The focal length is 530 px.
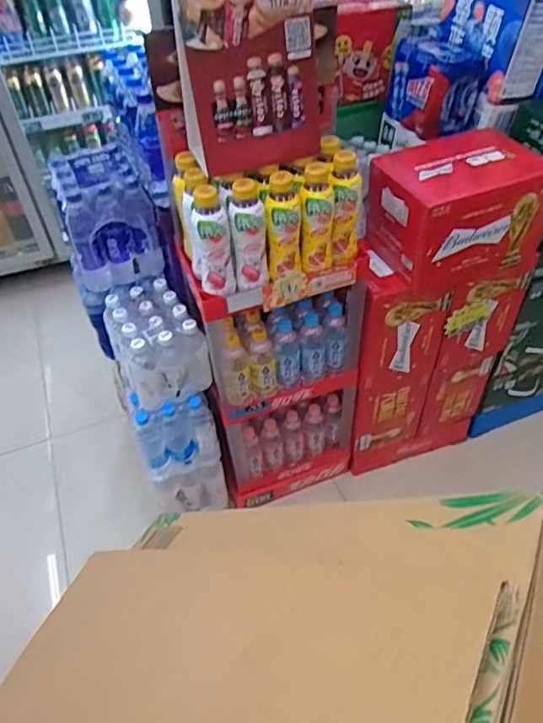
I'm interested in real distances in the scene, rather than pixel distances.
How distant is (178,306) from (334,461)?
672 mm

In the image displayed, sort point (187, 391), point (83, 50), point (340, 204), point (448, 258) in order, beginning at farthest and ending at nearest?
point (83, 50)
point (187, 391)
point (448, 258)
point (340, 204)

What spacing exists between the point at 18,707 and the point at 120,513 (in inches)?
44.58

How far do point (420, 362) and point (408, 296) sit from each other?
9.51 inches

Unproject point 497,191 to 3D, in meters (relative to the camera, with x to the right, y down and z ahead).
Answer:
(0.430, -0.324, 1.011)

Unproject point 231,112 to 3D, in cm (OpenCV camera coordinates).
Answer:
(-6.5, -40.4, 86.1)

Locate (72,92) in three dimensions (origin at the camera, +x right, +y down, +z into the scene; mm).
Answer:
(-778, -1055, 2079)

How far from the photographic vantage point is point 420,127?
47.59 inches

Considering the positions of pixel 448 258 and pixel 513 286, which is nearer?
pixel 448 258

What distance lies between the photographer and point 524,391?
160.0 cm

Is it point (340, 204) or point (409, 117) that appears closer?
point (340, 204)

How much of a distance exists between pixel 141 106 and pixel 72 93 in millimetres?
1268

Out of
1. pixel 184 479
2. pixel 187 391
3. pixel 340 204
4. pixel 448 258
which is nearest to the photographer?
pixel 340 204

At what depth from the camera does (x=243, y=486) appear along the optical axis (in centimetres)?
145.2

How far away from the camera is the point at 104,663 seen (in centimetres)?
61.2

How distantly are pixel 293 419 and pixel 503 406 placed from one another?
693 millimetres

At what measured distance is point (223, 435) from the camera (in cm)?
128.4

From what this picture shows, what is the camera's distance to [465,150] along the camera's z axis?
1107mm

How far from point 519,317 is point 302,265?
0.65m

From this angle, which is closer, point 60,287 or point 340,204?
point 340,204

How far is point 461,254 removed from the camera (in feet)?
3.57

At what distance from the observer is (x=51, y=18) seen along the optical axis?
1.94m

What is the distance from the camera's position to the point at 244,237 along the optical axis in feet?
3.05
